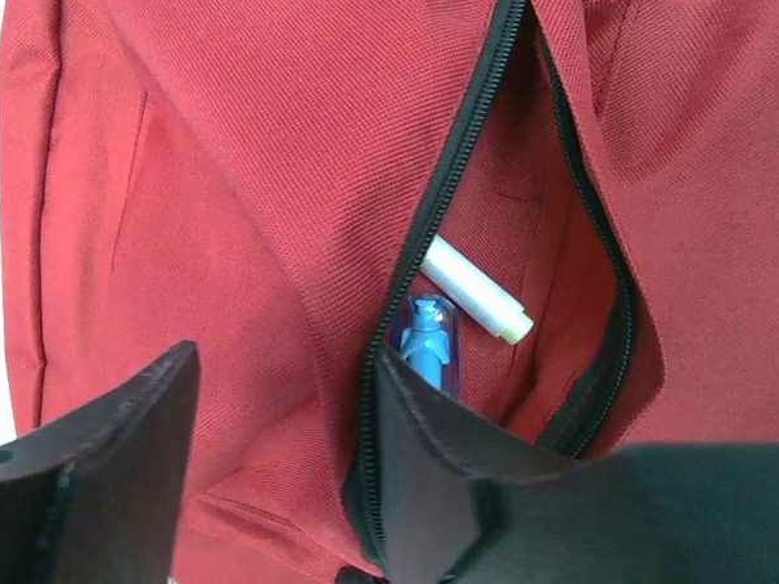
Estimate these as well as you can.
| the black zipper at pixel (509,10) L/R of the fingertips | right |
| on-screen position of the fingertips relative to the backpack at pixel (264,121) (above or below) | below |
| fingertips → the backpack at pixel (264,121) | 6.0 centimeters |
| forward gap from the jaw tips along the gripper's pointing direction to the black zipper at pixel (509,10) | 5.5 centimeters |
